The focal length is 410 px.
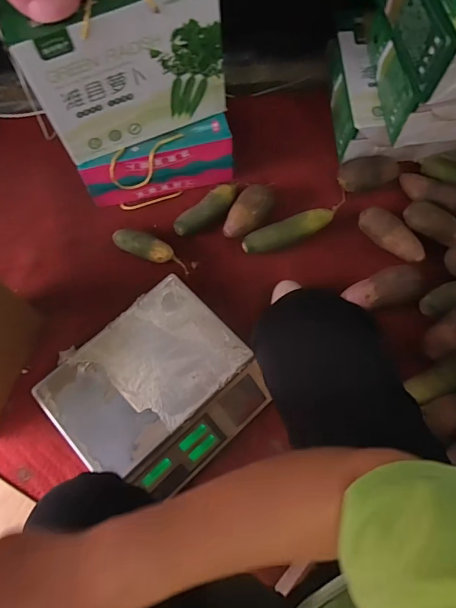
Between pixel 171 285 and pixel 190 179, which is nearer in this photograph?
pixel 171 285

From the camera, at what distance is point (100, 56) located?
2.301 feet

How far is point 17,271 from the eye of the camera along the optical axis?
961mm

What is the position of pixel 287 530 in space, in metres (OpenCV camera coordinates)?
(0.036, 0.139, 0.250)

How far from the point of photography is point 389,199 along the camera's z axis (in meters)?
0.972

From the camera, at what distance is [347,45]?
3.113 feet

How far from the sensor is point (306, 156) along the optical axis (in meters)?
1.206

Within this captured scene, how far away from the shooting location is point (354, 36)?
95.3 cm

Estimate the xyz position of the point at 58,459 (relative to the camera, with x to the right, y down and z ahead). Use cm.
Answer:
(-32.2, 29.4, 77.5)

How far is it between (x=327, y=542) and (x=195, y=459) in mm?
531

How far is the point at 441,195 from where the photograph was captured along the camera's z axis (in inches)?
35.83

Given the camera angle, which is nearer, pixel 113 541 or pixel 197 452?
pixel 113 541

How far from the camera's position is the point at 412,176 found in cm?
96.3

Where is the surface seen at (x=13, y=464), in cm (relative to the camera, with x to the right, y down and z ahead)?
(-41.0, 30.6, 77.9)

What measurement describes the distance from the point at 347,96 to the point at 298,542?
0.933m

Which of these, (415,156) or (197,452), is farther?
(415,156)

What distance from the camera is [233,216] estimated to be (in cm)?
89.4

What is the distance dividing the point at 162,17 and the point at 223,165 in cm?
32.8

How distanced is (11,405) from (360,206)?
2.805 ft

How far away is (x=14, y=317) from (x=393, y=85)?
34.53 inches

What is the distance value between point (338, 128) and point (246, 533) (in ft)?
3.242

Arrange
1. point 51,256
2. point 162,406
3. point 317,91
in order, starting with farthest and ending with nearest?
point 317,91 → point 51,256 → point 162,406

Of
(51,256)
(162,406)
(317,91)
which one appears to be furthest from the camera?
(317,91)
